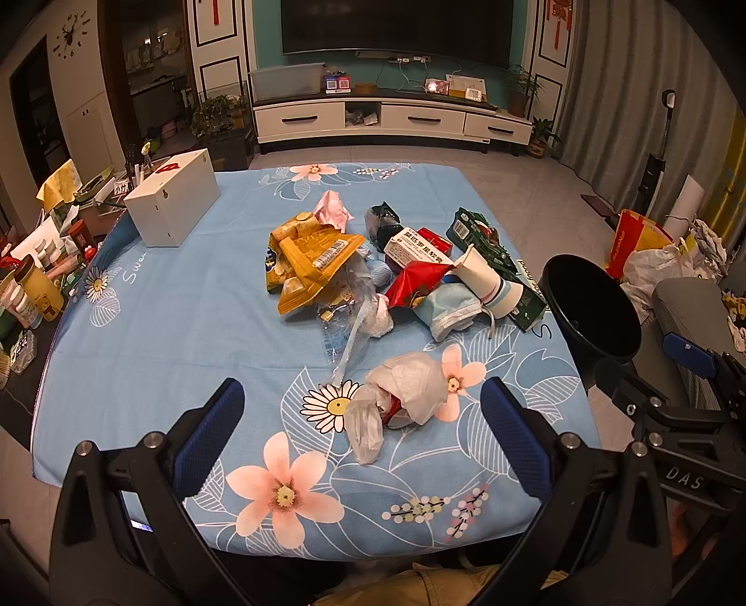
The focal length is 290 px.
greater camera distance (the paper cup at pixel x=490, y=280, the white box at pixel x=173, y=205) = white box
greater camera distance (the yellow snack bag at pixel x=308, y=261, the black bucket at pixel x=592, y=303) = black bucket
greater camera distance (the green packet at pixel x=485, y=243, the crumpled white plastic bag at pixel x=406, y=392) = green packet
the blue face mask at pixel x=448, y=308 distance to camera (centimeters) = 30
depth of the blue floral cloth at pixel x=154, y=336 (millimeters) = 315
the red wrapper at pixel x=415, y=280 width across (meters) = 0.04
